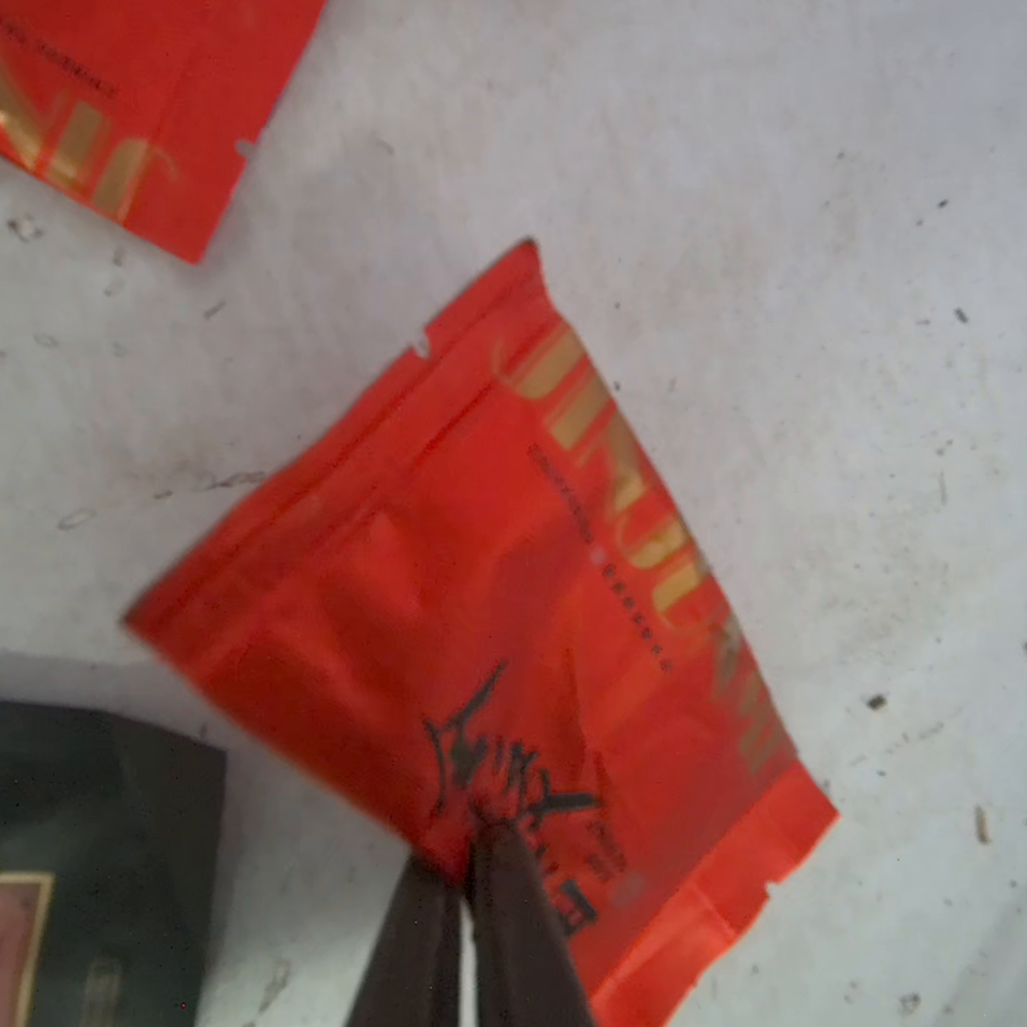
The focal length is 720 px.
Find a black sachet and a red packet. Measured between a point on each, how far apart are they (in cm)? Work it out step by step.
Black sachet: pixel (100, 847), depth ≈ 9.6 cm
Red packet: pixel (481, 557), depth ≈ 10.7 cm
Offset in the image plane ≈ 6.2 cm
Depth offset = 10.7 − 9.6 = 1.1 cm
Total distance = √(offset in the image plane² + depth offset²) = √(6.2² + 1.1²) = 6.3 cm
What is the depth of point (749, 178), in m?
0.12
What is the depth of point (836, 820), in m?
0.12
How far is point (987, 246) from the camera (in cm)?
13.4
